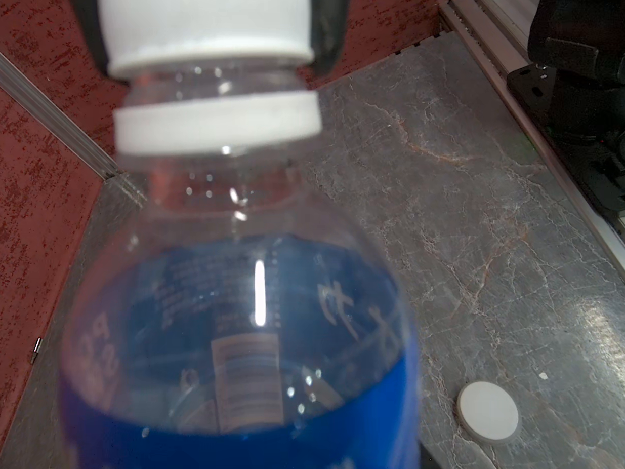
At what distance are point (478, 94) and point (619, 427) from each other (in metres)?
0.341

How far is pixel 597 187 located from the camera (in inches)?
13.47

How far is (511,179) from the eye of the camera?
0.386 metres

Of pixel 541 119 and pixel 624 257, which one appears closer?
pixel 624 257

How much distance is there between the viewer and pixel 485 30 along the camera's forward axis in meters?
0.512

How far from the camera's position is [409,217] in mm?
401

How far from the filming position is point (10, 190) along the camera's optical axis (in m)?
0.523

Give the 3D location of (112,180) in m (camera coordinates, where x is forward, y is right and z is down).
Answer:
(0.682, -0.436, -0.109)

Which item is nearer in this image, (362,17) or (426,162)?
(426,162)

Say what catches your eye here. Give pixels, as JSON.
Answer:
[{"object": "blue-labelled bottle", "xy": [241, 441]}]

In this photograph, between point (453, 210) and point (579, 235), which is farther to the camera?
point (453, 210)

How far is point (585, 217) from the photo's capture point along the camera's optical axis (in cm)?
34.3

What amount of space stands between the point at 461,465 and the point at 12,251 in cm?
66.7

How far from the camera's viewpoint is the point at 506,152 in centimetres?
40.3

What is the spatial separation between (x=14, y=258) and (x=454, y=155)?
0.680 m

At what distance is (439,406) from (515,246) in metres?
0.154

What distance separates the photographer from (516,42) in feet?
1.563

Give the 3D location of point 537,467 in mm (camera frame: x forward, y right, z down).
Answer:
(270, 151, 149)
